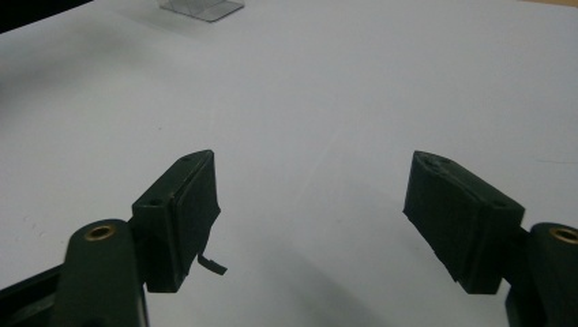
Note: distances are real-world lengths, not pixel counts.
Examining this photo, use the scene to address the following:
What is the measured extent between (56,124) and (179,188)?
247 mm

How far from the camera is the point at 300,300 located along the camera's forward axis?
135 mm

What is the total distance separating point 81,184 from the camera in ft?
0.656

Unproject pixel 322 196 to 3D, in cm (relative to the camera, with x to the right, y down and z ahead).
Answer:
(2.0, 1.9, 17.1)

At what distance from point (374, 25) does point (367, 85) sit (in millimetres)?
108

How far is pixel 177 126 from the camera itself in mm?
231

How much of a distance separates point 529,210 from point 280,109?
0.544 ft

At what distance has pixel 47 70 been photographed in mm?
321

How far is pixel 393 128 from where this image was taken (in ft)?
0.662

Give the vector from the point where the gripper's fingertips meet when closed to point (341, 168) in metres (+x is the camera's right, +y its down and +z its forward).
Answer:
(0.024, -0.006, 0.071)

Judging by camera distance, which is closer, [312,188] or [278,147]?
[312,188]

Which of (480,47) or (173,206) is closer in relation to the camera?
(173,206)

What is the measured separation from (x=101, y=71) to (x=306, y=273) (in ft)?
0.985

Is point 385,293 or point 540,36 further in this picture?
point 540,36

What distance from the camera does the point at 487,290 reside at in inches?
3.01

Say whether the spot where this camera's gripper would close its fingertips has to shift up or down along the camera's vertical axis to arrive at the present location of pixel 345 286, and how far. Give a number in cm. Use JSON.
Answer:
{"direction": "down", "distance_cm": 4.8}

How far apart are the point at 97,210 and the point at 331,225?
0.145 metres

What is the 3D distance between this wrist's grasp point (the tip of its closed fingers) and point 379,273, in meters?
0.061

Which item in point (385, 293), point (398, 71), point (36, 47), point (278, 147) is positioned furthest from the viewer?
point (36, 47)

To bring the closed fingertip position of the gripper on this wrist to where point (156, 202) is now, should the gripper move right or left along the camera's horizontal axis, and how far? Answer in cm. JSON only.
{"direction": "left", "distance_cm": 4.1}

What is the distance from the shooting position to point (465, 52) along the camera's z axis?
0.831 ft

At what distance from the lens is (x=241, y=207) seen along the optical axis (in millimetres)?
172

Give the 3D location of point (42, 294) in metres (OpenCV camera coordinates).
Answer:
(-0.051, 0.027, 0.061)

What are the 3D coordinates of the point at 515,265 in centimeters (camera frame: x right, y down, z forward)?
(5.4, 2.4, 6.9)

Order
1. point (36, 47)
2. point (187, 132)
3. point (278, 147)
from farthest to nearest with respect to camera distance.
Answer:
point (36, 47) → point (187, 132) → point (278, 147)

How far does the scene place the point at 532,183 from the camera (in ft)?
0.527

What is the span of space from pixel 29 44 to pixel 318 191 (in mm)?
435
